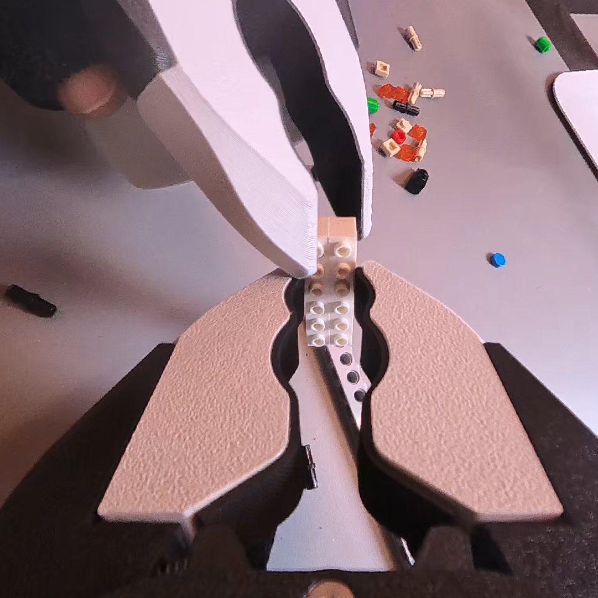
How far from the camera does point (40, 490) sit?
6.9 centimetres

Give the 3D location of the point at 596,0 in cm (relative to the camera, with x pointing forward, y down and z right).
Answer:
(39.0, -27.5, 27.6)

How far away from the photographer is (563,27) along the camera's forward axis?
0.355 m

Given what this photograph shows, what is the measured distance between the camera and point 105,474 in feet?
0.232

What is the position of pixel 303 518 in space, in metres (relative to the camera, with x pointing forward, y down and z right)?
(0.167, 0.082, 0.003)

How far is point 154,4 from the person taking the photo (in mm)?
86

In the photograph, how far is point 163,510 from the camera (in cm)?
6.5

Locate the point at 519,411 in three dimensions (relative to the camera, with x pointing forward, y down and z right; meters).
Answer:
(0.077, 0.020, 0.040)

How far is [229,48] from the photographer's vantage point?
0.098m

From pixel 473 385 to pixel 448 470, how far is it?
2.1 cm

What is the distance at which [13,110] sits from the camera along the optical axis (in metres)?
0.192

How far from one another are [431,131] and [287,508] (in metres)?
0.243

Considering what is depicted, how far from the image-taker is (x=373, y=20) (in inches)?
11.12

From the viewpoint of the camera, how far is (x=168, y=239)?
7.51 inches

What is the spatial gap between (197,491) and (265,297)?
5.3 cm

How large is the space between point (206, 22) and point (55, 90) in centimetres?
4.3
